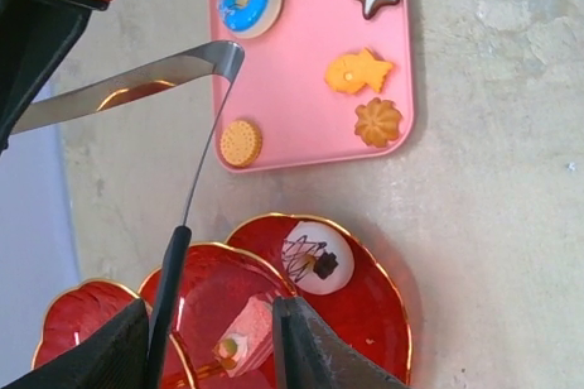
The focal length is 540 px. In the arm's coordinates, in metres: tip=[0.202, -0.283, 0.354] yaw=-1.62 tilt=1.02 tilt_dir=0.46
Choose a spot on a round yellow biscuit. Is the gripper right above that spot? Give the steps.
Round yellow biscuit: at (240, 138)
Going straight down, the gripper lands at: (510, 254)
Offset right in the picture ≈ -0.256 m
Offset up in the picture ≈ 0.111 m
Picture right, in the arm's axes = (cos(yaw), sin(yaw)) = (cos(-1.62), sin(-1.62)) = (-0.049, -0.999)
Picture up, in the arm's axes = (-sin(yaw), cos(yaw)) = (0.999, -0.049)
Move = offset right × picture right + offset up × picture up = -0.256 × (-0.049, -0.999) + 0.111 × (0.999, -0.049) = (0.123, 0.250) m
Target = tip + move = (0.202, -0.283) + (0.123, 0.250) = (0.325, -0.033) m
Distance to move = √(0.123² + 0.250²) = 0.279 m
Lined up (within 0.02 m)? 0.279 ≥ 0.02, so no
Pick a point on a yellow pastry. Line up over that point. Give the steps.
Yellow pastry: at (355, 71)
Going straight down, the gripper lands at: (510, 254)
Offset right in the picture ≈ -0.125 m
Offset up in the picture ≈ 0.159 m
Picture right, in the arm's axes = (cos(yaw), sin(yaw)) = (cos(-1.62), sin(-1.62)) = (-0.049, -0.999)
Picture up, in the arm's axes = (-sin(yaw), cos(yaw)) = (0.999, -0.049)
Move = offset right × picture right + offset up × picture up = -0.125 × (-0.049, -0.999) + 0.159 × (0.999, -0.049) = (0.165, 0.117) m
Target = tip + move = (0.202, -0.283) + (0.165, 0.117) = (0.367, -0.166) m
Distance to move = √(0.165² + 0.117²) = 0.202 m
Lined up before the move (within 0.02 m)? 0.202 ≥ 0.02, so no
